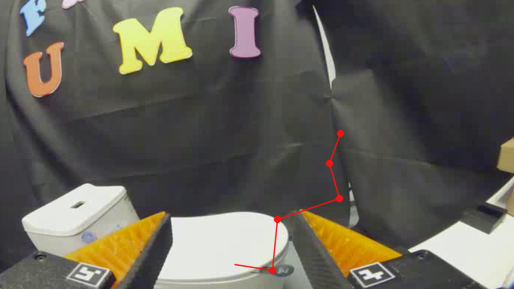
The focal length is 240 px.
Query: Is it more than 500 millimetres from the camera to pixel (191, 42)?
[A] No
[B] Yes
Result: B
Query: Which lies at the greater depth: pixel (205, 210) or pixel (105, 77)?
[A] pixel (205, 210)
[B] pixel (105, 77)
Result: A
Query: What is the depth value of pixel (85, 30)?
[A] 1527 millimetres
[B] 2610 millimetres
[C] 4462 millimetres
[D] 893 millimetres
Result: D
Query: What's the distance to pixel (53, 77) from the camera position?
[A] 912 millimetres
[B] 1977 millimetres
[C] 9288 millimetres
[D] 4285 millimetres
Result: A
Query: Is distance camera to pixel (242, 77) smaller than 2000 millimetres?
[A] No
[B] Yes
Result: B
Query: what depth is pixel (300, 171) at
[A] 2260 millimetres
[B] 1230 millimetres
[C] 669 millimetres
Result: B
